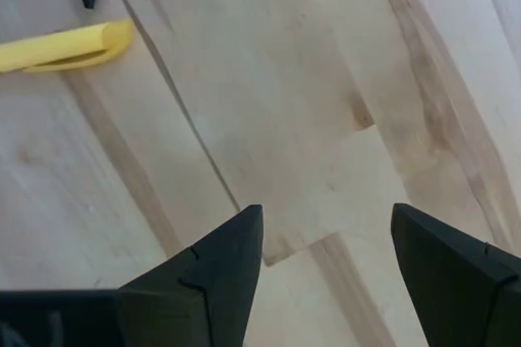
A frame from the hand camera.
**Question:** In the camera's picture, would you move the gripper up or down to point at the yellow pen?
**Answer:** Up.

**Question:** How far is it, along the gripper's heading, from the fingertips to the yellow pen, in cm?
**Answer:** 6cm.

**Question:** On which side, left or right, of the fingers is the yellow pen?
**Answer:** Left.

